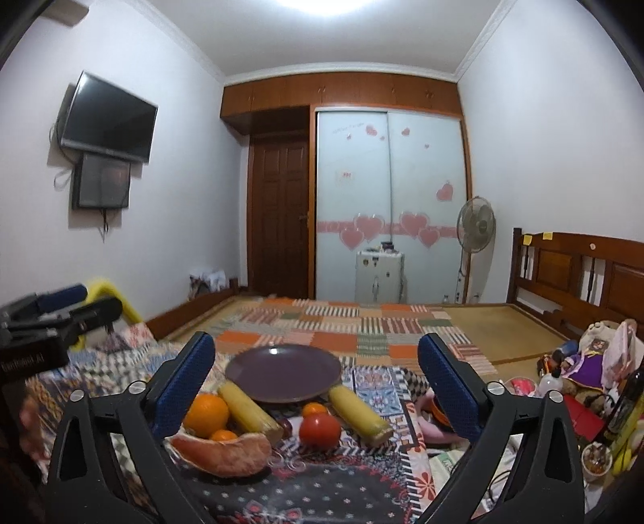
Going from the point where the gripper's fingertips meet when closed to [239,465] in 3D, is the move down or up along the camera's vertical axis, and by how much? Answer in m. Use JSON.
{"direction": "down", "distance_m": 0.157}

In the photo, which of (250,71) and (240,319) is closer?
(240,319)

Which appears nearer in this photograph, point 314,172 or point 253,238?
point 314,172

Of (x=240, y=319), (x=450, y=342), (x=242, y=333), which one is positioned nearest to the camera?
(x=450, y=342)

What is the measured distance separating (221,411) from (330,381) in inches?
6.86

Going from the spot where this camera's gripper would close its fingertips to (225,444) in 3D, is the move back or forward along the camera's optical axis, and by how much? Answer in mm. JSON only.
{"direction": "forward", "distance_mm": 61}

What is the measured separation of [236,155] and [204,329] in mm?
2462

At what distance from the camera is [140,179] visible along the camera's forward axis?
4.334ft

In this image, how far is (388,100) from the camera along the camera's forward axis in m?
1.972

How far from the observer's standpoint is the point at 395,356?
2.703 feet

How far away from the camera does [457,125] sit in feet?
6.245

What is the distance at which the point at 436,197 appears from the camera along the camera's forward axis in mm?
2059

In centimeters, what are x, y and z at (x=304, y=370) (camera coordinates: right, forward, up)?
(-1.7, 40.9, -17.8)

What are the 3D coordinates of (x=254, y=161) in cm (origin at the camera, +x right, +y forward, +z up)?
(-75.5, 290.5, 134.4)

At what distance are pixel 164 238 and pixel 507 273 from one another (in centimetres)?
258.4

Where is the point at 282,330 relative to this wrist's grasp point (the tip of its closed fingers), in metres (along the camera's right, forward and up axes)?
(-0.143, 0.943, -0.240)

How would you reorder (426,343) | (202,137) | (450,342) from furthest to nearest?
(202,137), (450,342), (426,343)

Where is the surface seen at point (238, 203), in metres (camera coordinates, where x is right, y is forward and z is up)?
(-0.950, 2.967, 0.804)

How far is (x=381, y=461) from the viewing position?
209 mm

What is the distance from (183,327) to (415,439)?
1.058 m

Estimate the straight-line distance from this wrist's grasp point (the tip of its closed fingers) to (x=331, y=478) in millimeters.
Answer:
194

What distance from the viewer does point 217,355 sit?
0.468m

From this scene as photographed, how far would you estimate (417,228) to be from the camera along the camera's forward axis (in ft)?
6.985

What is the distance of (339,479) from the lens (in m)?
0.189

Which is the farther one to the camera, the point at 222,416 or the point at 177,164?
the point at 177,164

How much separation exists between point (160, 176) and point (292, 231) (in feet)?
5.513

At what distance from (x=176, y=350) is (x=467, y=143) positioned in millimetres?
2698
